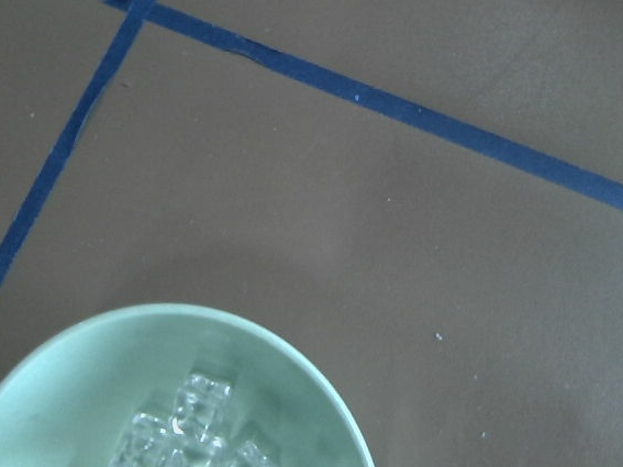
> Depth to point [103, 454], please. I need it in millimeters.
approx. 196 millimeters
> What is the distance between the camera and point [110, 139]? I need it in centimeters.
approx. 23.4 centimeters
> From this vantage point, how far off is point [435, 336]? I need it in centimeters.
approx. 20.2 centimeters
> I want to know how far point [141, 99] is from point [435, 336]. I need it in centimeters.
approx. 16.7 centimeters
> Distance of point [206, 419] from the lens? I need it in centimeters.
approx. 19.7 centimeters
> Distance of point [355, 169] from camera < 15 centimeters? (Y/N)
N
